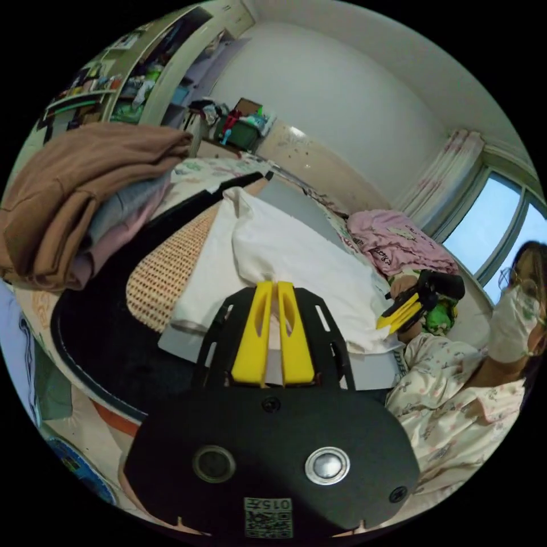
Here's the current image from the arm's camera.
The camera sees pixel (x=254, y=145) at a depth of 2.05 metres.
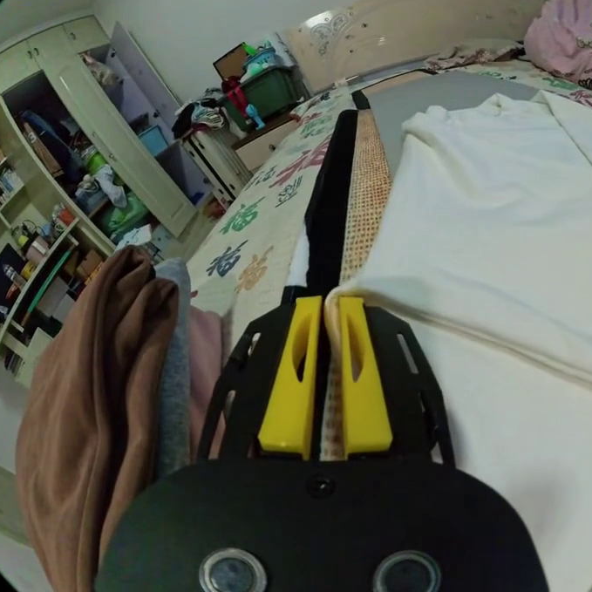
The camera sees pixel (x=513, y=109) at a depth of 0.28 metres.
